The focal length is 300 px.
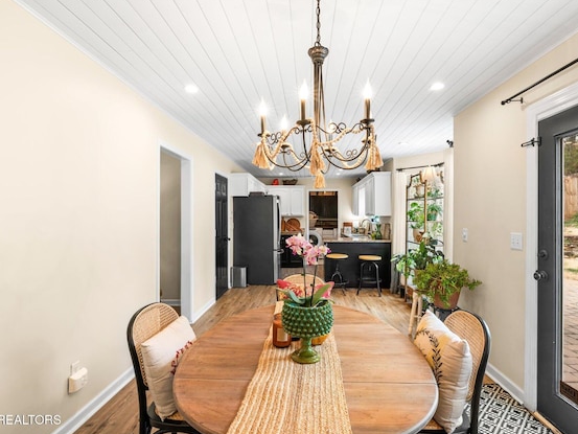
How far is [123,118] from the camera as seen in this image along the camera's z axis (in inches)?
97.0

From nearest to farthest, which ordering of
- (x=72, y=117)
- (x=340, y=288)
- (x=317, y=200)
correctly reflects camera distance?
1. (x=72, y=117)
2. (x=340, y=288)
3. (x=317, y=200)

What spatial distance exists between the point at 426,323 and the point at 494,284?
1.40 m

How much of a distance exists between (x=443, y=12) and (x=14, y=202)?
2.43 meters

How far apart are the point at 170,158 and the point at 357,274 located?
3.70 meters

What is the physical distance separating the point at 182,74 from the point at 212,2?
2.91 feet

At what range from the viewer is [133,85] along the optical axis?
8.26 feet

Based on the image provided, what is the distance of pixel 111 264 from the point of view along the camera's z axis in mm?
2314

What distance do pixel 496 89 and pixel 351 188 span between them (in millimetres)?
5482

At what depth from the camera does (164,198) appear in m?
4.42

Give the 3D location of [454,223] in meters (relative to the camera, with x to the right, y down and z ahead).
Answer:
(1.78, 0.07, 3.12)

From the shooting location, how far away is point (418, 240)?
4466mm

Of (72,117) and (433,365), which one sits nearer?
(433,365)

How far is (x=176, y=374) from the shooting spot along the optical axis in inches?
46.9

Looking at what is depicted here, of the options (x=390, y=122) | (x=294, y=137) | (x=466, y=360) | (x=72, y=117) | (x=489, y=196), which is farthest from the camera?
(x=294, y=137)

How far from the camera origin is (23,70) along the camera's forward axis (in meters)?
1.61

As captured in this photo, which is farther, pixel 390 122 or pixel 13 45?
pixel 390 122

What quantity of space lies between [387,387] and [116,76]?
2707mm

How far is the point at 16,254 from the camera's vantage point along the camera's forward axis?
1570mm

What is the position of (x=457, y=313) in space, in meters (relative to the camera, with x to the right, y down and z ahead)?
(0.91, 0.52, 1.55)

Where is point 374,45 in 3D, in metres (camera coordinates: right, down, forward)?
(0.55, -1.09, 1.86)

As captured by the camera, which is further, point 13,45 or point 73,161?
point 73,161

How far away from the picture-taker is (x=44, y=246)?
1741 mm
